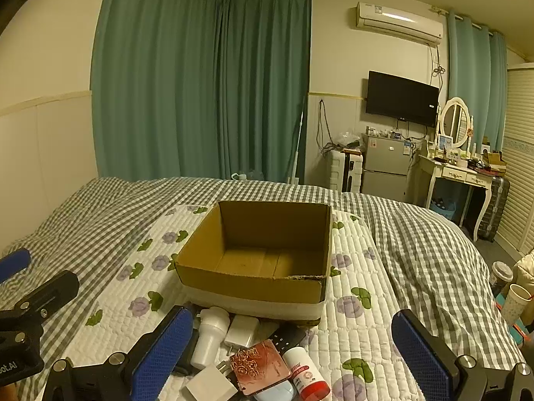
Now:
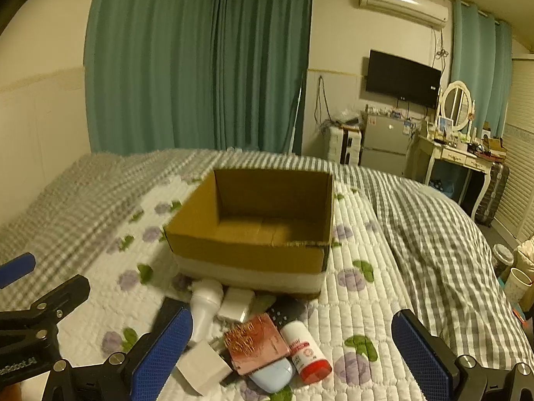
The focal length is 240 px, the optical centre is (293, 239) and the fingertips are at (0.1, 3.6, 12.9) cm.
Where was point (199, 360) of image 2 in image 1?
[207, 381]
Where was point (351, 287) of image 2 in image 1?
[349, 314]
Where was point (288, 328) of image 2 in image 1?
[290, 353]
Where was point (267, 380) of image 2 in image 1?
[270, 400]
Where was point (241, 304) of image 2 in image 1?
[246, 331]
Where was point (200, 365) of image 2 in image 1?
[208, 385]
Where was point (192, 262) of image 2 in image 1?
[201, 292]
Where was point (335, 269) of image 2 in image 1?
[334, 296]
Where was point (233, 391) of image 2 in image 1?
out of view
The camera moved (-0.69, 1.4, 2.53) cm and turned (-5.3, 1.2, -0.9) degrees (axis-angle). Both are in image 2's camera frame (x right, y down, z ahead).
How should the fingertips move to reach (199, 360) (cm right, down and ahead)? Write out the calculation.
In image 1: (207, 381)
Lens distortion: too large to triangulate
Estimated depth ≈ 23.4 cm
Right of the camera ≈ -10.7 cm
Down from the camera ≈ 13.8 cm
Offset = (right, down, depth) − fingertips = (-10.7, 13.8, 23.4) − (0.1, 3.6, 12.9) = (-10.8, 10.2, 10.5) cm
Between the fingers? no
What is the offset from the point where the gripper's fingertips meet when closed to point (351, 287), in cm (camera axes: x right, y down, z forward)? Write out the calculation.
In image 1: (349, 314)
Lens distortion: too large to triangulate
Estimated depth ≈ 34.6 cm
Right of the camera ≈ 8.7 cm
Down from the camera ≈ 7.2 cm
Offset = (right, down, depth) − fingertips = (8.7, 7.2, 34.6) − (0.1, 3.6, 12.9) = (8.6, 3.6, 21.7) cm
Between the fingers? no
